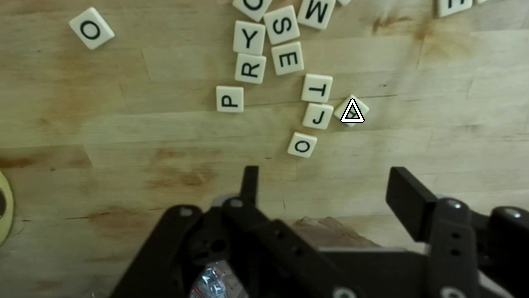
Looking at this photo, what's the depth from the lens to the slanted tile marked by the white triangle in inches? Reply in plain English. 8.5 inches from the camera.
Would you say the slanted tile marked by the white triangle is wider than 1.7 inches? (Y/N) N.
